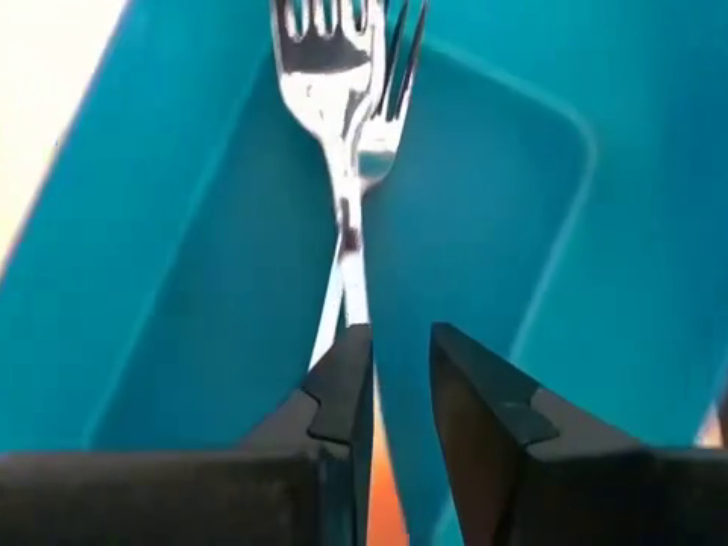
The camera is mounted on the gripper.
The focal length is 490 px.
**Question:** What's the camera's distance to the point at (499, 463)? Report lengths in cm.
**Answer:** 6.8 centimeters

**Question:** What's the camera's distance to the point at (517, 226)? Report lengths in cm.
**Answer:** 15.4 centimeters

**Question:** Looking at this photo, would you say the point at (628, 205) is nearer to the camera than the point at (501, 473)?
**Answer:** No

